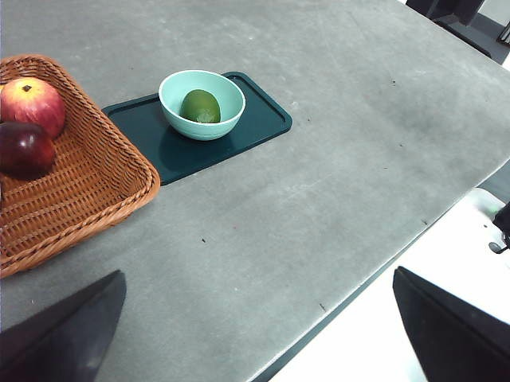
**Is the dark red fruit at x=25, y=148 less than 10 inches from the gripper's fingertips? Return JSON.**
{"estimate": false}

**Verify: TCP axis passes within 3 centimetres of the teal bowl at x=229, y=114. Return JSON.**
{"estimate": false}

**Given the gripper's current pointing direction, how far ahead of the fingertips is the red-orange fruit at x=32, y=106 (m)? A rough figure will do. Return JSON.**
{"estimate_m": 0.32}

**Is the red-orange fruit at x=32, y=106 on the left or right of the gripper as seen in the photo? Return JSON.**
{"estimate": "left"}

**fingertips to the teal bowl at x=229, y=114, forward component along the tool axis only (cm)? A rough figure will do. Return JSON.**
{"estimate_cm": 44}

